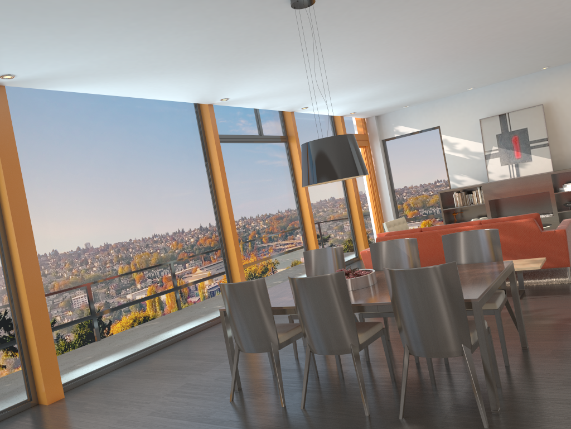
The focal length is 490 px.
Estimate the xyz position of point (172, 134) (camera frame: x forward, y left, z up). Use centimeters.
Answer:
(689, 157, 105)

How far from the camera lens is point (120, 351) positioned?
573 cm

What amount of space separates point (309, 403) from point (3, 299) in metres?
3.16

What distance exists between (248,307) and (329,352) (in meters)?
0.72

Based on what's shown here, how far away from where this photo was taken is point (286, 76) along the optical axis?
21.5 feet

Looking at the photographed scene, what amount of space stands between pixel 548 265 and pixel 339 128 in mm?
5849

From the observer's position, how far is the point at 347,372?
164 inches

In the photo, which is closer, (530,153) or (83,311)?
(83,311)

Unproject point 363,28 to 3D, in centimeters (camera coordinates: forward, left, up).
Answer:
(517, -81, 190)

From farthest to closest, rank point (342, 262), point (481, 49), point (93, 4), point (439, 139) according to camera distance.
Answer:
point (439, 139)
point (481, 49)
point (342, 262)
point (93, 4)

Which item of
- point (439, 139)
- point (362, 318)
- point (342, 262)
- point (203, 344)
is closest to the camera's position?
point (362, 318)

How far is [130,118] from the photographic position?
6.35 metres

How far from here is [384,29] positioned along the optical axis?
17.5ft

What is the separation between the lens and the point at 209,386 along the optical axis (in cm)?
445

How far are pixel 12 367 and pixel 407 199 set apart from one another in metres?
9.00

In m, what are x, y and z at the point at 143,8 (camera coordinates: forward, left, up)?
(3.75, 1.08, 1.53)

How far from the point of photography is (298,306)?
3.56 metres

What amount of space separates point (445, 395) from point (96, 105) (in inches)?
194

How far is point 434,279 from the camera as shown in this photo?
294 centimetres

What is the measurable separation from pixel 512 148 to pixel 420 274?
8.11 metres

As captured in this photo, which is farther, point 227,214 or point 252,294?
point 227,214

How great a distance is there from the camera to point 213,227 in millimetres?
7289

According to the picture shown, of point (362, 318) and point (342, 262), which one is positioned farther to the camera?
point (342, 262)
